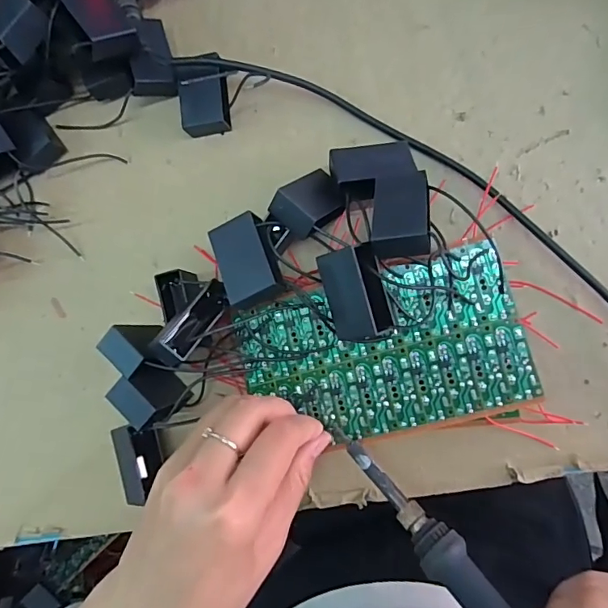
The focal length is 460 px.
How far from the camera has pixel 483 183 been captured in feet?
0.882

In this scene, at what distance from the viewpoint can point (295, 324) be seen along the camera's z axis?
276 mm

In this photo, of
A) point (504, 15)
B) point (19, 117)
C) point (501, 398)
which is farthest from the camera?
point (19, 117)

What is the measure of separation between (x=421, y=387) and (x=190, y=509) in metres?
0.135

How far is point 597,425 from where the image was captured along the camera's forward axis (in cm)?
26.4

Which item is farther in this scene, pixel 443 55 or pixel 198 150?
pixel 198 150

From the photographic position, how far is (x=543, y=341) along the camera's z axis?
0.267 meters

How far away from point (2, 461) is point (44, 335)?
92mm

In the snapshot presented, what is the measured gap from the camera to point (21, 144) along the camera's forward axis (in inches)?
12.37

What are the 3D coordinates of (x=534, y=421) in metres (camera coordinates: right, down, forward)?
(0.133, 0.067, 0.265)

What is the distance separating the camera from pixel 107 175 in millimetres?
326

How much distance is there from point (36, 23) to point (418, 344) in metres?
0.296

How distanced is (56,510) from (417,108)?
14.18 inches

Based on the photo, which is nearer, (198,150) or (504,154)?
(504,154)

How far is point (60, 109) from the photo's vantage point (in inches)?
13.32

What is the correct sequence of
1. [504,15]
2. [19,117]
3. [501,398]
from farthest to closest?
1. [19,117]
2. [504,15]
3. [501,398]

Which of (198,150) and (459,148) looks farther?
(198,150)

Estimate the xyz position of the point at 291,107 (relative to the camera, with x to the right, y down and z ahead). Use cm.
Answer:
(-0.8, -13.2, 30.5)

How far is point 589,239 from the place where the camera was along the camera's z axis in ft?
0.878

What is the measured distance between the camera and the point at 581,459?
26.4cm

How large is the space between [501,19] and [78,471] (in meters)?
0.401

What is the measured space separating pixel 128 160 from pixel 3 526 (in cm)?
26.7

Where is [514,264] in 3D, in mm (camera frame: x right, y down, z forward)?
(127, -24, 272)
